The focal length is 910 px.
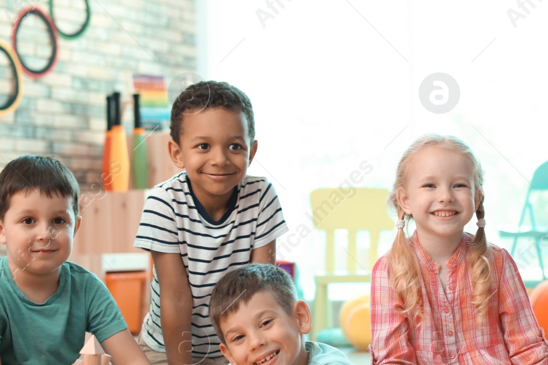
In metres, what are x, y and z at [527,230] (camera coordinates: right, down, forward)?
(1.33, 0.25, 4.71)

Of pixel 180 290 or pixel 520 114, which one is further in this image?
pixel 520 114

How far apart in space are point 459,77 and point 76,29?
2.10 metres

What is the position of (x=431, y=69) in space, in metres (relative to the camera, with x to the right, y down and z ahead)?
(0.87, -0.62, 5.01)

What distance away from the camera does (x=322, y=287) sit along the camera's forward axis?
4612mm

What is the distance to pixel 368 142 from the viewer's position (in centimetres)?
509

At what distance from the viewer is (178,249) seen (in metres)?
2.15

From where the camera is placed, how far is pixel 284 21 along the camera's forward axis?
5330mm

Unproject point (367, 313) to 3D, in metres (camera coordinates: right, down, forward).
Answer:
(0.44, 0.61, 4.21)

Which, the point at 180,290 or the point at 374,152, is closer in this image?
the point at 180,290

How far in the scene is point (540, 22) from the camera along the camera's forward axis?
4699 mm

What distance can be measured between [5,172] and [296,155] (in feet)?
11.1

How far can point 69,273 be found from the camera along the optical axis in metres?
2.01

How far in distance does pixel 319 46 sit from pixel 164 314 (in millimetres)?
3298

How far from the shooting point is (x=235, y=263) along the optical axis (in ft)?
7.18

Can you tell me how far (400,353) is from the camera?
1.83 m

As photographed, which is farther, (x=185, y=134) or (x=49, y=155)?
(x=49, y=155)

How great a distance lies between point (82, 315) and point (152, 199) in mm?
345

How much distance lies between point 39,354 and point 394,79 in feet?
11.4

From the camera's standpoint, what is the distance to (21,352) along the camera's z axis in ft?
6.26

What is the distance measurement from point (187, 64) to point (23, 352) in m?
3.94
